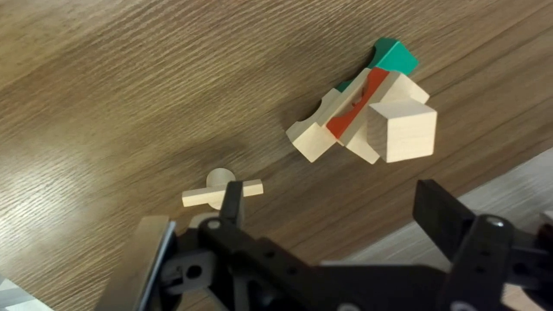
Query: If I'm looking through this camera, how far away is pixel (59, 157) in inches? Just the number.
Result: 11.0
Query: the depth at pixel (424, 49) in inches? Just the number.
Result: 11.7
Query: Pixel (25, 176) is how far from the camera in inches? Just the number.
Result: 11.1
